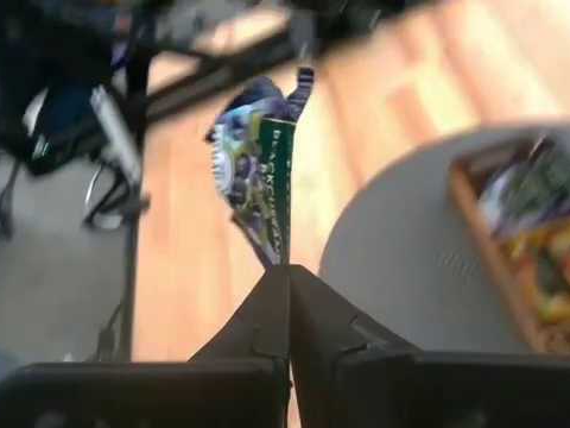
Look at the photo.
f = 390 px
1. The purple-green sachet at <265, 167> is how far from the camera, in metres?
0.119 metres
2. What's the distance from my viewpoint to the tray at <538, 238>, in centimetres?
31.8 centimetres
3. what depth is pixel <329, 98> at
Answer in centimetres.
54.5 centimetres
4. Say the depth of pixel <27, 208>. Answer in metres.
2.148 metres
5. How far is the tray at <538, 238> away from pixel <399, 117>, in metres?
0.227 metres
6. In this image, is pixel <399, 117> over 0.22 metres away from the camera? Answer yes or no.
yes
